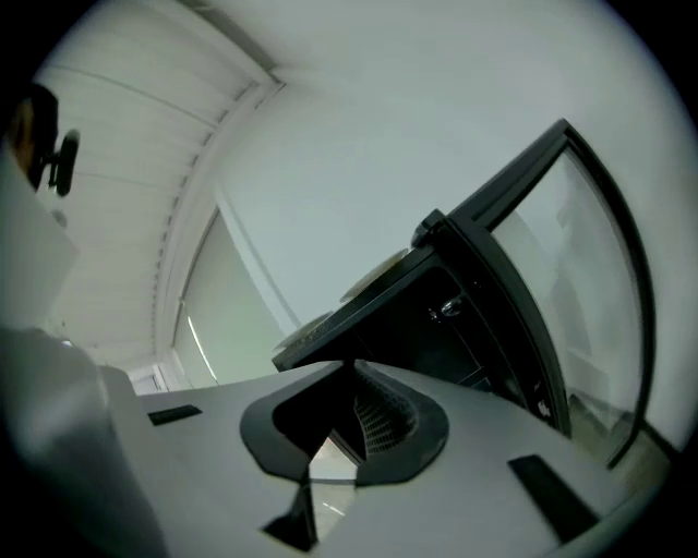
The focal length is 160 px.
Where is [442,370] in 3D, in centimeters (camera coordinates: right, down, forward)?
(30.1, 29.4, 46.0)

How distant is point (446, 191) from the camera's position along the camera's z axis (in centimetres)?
46.6

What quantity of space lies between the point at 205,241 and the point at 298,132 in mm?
1396

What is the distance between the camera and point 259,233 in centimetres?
79.0

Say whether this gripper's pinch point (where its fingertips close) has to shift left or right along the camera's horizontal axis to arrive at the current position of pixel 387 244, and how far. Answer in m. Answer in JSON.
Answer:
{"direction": "right", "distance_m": 0.137}

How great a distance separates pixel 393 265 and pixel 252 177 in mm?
1065

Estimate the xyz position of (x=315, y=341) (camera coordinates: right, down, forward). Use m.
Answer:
(-0.056, 0.101, 0.258)

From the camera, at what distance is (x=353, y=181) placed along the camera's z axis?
1.924 feet

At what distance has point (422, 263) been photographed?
0.20 meters

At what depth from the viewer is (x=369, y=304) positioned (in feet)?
0.75

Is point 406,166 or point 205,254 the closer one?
point 406,166

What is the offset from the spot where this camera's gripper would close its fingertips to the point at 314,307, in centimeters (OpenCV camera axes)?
(-14.3, 6.4, 57.4)

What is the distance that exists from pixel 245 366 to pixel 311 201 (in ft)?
4.40

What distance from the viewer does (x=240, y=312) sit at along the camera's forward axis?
1095 mm

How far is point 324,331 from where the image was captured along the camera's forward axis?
0.826 feet

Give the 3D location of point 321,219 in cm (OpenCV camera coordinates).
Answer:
(-11.9, -24.9, 64.8)

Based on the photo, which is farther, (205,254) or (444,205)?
(205,254)

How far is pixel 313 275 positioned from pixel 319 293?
3.16 inches

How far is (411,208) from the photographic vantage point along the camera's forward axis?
51.5 cm

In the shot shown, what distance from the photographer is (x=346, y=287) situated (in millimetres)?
622

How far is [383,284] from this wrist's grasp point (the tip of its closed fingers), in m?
0.14

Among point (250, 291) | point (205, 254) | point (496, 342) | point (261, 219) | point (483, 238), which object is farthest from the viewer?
point (205, 254)

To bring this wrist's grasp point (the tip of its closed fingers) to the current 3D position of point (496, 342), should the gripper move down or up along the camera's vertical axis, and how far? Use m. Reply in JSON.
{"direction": "down", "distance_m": 0.032}

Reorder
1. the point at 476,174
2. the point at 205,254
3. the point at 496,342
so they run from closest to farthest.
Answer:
the point at 496,342 → the point at 476,174 → the point at 205,254

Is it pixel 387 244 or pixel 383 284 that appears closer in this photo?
pixel 383 284

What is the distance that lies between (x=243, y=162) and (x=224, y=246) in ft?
2.25

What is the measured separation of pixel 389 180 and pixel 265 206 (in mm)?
632
